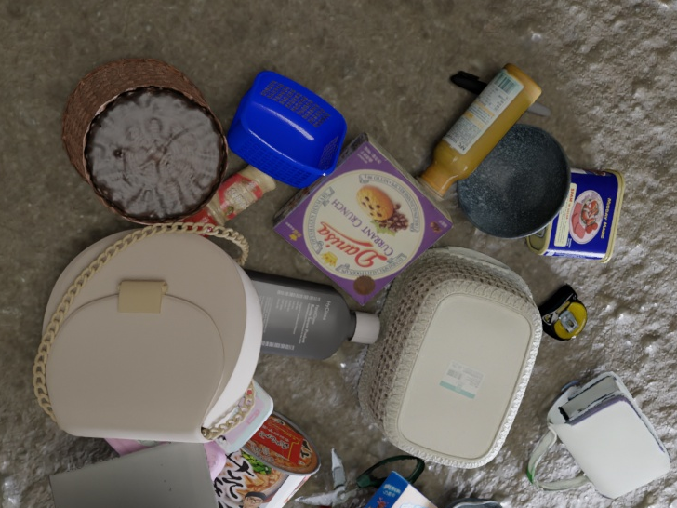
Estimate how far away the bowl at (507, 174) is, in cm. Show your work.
Endpoints: (559, 143), (476, 227)
Real span ≈ 14.0 cm
Span in pixels = √((559 - 476)² + (227 - 143)²) = 118 px
Focal length ≈ 850 px
Depth = focal length × real span / span in pixels = 850 × 14.0 / 118 = 100.8 cm
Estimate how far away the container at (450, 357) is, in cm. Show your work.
Endpoints: (485, 255), (416, 456)
Real span ≈ 24.7 cm
Span in pixels = √((485 - 416)² + (456 - 255)²) = 213 px
Depth = focal length × real span / span in pixels = 850 × 24.7 / 213 = 98.6 cm
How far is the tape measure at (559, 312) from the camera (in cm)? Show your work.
Endpoints: (550, 294), (577, 335)
Real span ≈ 6.2 cm
Span in pixels = √((577 - 550)² + (335 - 294)²) = 49 px
Depth = focal length × real span / span in pixels = 850 × 6.2 / 49 = 107.6 cm
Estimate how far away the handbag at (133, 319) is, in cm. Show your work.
Endpoints: (42, 332), (263, 332)
Real span ≈ 22.4 cm
Span in pixels = 263 - 42 = 221 px
Depth = focal length × real span / span in pixels = 850 × 22.4 / 221 = 86.2 cm
